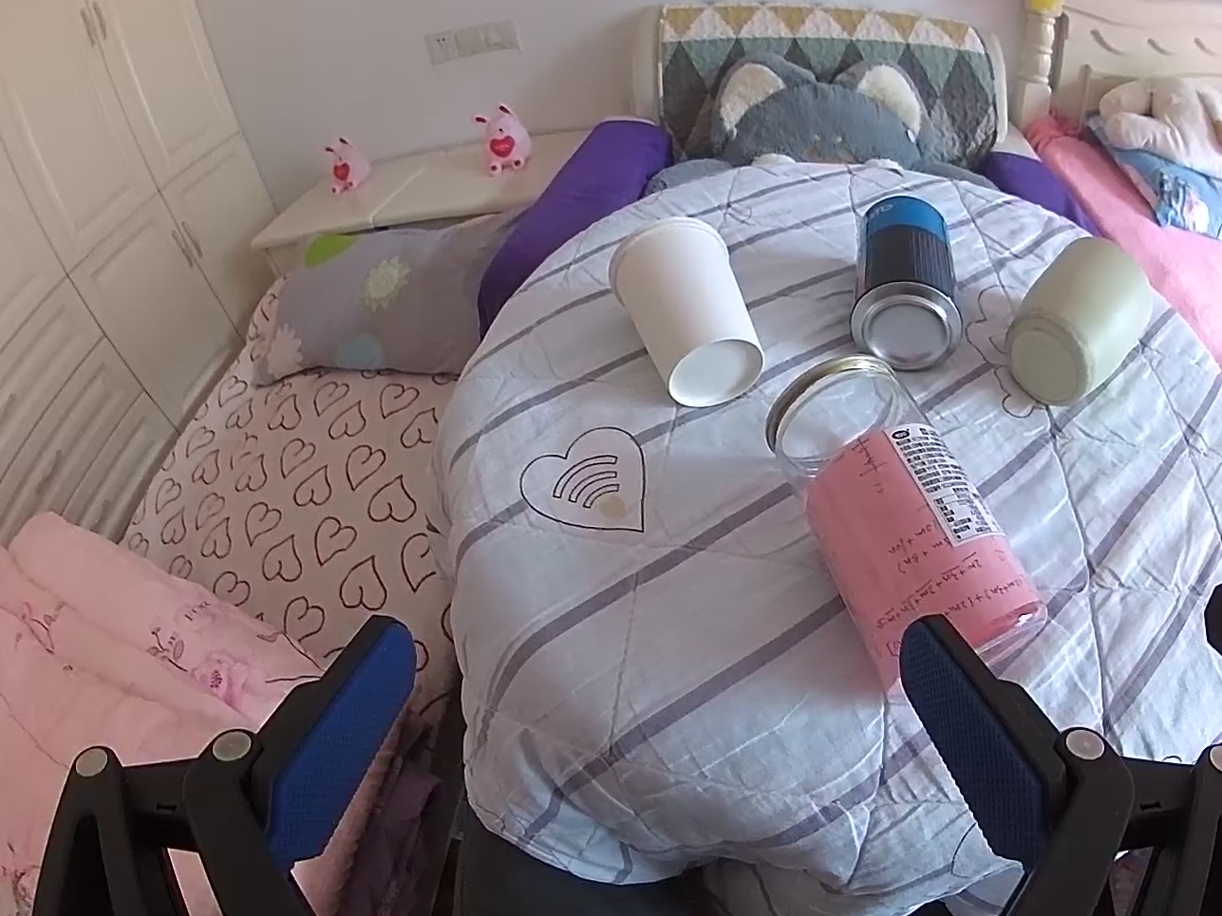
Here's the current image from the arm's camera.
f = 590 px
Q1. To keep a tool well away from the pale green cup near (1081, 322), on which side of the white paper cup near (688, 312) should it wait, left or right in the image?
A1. left

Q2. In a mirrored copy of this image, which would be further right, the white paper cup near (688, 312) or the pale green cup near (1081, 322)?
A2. the white paper cup

